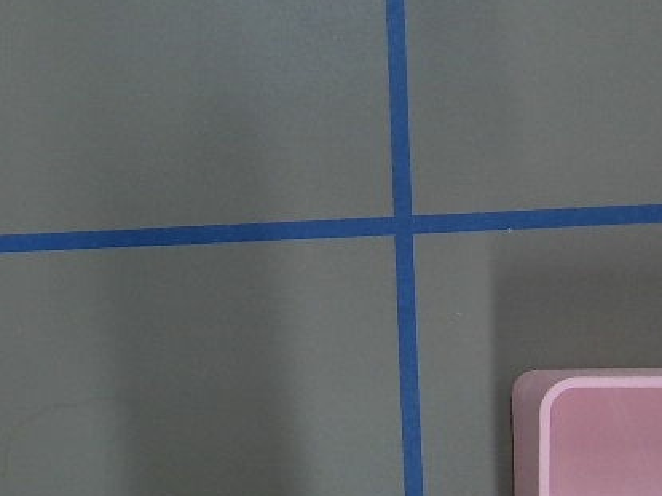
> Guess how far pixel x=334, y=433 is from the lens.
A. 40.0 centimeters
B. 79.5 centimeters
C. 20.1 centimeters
A
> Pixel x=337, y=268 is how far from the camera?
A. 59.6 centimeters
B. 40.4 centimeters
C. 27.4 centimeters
B
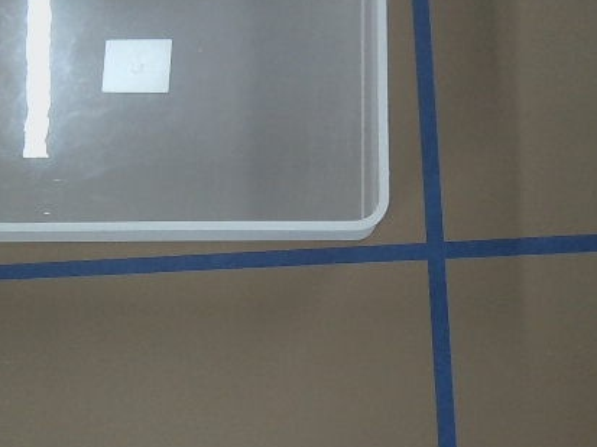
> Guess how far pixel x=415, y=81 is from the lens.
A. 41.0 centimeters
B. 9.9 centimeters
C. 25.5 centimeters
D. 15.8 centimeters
A
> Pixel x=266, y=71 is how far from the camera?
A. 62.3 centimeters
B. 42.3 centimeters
B
